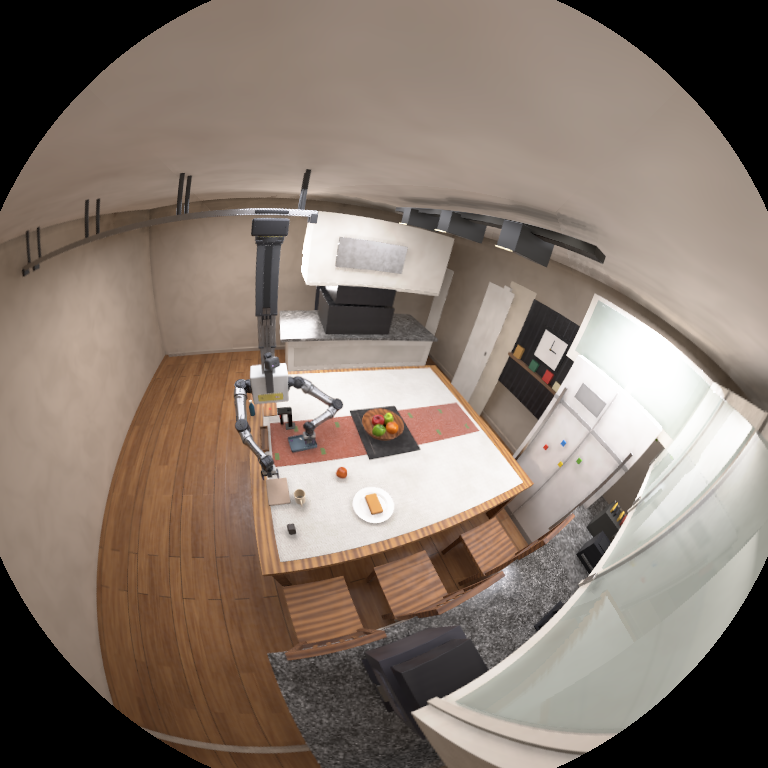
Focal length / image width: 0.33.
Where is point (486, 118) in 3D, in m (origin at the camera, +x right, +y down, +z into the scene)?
(0.202, -0.523, 0.271)

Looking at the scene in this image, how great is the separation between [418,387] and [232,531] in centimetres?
258.3

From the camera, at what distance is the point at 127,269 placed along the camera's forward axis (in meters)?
1.940

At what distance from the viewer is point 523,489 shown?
2006 millimetres

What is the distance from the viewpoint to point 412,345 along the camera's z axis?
3861 millimetres

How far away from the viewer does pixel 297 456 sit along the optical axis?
6.169 feet

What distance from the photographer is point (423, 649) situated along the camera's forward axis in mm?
571

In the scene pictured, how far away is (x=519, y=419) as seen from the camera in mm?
3415

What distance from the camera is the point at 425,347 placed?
397.9 cm

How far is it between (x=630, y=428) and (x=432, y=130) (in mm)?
2289

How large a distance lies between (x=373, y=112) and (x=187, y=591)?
9.970 feet

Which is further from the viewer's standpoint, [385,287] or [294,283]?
[294,283]

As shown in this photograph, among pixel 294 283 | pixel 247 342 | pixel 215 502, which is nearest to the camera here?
pixel 215 502

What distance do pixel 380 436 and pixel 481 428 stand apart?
1.181 metres

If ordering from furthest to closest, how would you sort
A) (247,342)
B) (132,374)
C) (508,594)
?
(247,342) → (132,374) → (508,594)

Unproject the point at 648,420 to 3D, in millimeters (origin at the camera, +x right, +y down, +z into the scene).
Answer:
(2030, 280, 1169)

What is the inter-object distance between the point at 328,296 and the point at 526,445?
3084mm

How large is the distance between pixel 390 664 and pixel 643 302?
3137 mm

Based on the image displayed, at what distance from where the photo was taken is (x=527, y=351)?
2.894 m

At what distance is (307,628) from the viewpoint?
3.390 ft

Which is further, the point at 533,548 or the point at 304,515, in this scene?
the point at 304,515

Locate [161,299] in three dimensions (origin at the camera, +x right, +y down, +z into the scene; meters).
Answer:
(-3.838, -1.458, 3.012)

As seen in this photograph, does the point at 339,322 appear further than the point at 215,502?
Yes
